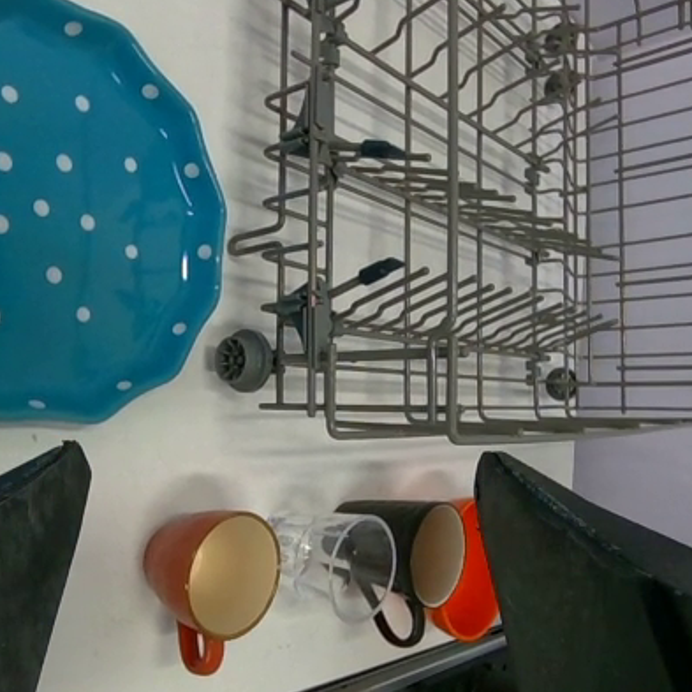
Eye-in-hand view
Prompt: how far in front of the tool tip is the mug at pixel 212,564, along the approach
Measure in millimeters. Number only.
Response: 66

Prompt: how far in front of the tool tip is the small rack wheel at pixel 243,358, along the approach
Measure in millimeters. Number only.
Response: 172

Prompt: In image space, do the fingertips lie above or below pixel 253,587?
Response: above

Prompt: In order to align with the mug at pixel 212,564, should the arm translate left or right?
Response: left

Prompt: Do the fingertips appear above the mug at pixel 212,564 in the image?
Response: yes

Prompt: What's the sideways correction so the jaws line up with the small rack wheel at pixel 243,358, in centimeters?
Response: left by 3

